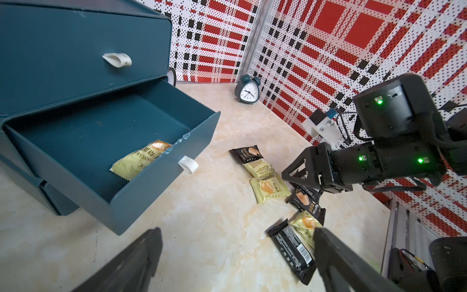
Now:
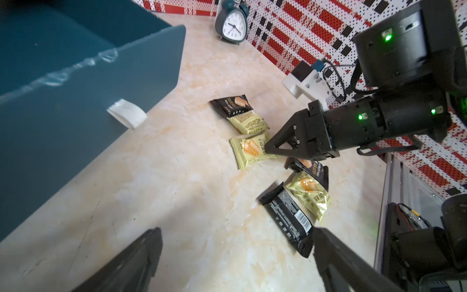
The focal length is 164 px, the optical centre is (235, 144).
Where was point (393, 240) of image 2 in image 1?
[395, 284]
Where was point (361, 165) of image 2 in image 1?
[363, 209]
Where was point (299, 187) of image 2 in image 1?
[301, 224]
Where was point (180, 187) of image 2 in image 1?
[206, 216]
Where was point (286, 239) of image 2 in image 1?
[289, 268]
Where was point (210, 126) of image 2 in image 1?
[229, 170]
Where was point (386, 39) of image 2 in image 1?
moved
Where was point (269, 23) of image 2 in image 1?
[277, 88]
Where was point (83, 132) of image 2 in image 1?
[167, 174]
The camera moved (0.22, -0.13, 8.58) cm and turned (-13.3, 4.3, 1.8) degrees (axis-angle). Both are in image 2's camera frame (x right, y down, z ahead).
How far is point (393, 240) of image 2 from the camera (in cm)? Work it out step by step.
In image 1: (395, 284)
Lens distortion: small, but non-square pixels can throw off triangulation
Depth by eye ≈ 28.1 cm
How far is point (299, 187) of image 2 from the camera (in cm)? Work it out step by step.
In image 1: (301, 224)
Lens distortion: small
Without the rotation = (301, 224) rotated by (13.3, -4.3, -1.8) degrees = (284, 178)
Shift in x = 284 − 299 = -15 px
Pixels from centre = 284 − 235 = 49 px
Depth = (focal length × move right − pixels from centre × move ahead) / shift = (164 × 0.22 − 49 × 8.58) / (-15) = (36.08 − 420.42) / (-15) = -384.34 / (-15) = 25.6 cm
